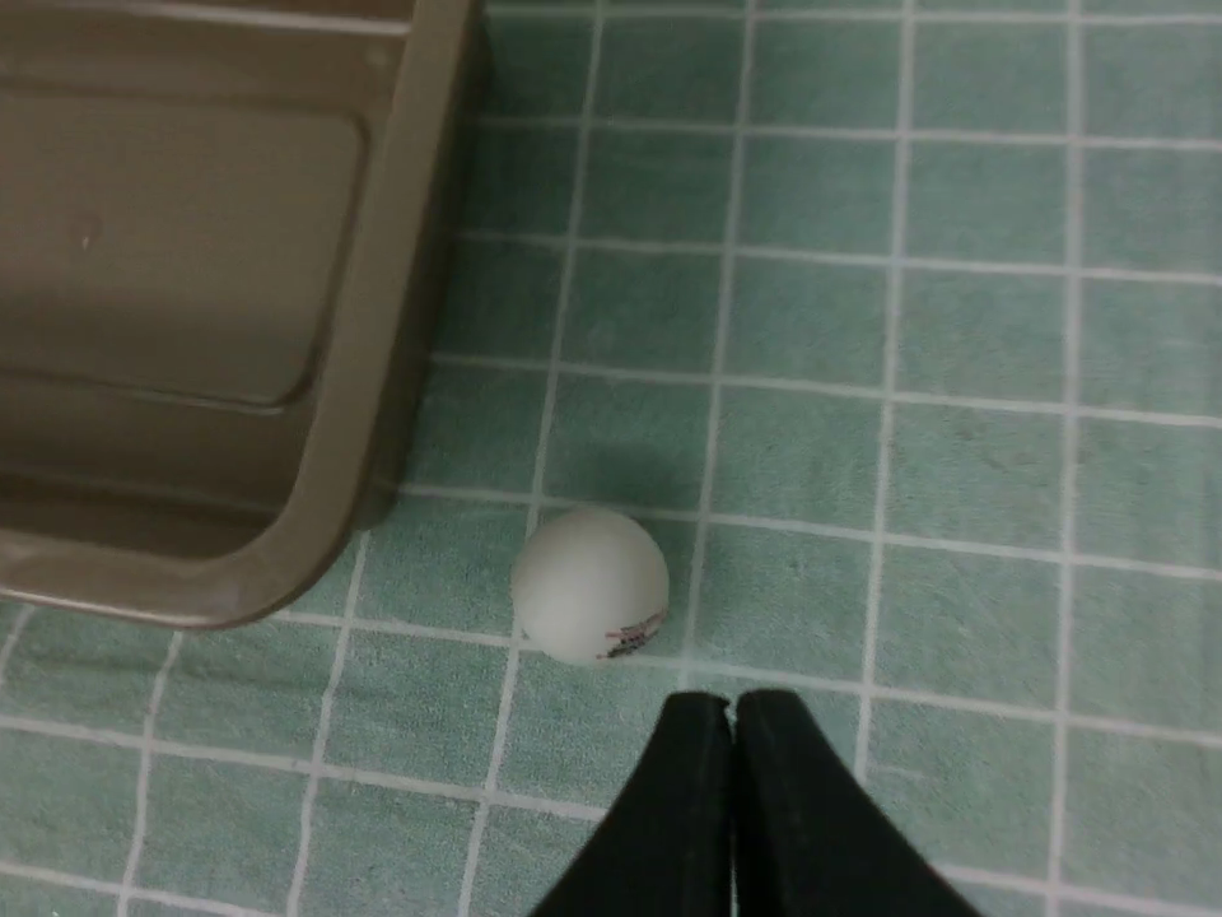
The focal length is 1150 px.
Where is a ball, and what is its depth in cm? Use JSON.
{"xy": [589, 583], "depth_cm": 28.2}
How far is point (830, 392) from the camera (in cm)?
32.8
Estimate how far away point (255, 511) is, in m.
0.336
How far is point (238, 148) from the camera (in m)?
0.367
